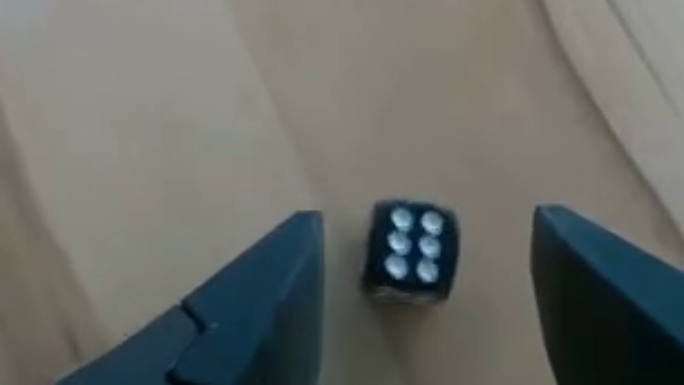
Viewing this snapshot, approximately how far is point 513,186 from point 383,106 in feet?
0.089

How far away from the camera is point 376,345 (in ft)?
0.392

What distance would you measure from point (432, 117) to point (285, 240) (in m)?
0.047

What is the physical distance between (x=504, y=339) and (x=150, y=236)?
0.061m

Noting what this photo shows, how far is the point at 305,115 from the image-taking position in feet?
0.426

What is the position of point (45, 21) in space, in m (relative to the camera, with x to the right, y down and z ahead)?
(-0.054, -0.032, 0.134)

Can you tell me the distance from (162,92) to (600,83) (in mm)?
81

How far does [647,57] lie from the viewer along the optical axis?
0.135m

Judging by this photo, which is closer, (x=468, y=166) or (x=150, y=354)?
(x=150, y=354)

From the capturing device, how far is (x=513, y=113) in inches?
5.17

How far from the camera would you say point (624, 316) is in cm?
7.6

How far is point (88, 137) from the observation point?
0.419 feet

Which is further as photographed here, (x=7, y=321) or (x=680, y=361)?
(x=7, y=321)

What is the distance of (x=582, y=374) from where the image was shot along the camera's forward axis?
0.090 m

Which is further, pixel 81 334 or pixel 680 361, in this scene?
pixel 81 334

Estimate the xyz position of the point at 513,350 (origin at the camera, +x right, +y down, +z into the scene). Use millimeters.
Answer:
(28, 25, 120)

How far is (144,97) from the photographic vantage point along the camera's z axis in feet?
0.427

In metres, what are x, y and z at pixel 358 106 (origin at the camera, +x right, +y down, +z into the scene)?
(0.003, -0.016, 0.131)

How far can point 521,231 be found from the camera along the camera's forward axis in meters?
0.125

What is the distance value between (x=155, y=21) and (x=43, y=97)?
0.078ft
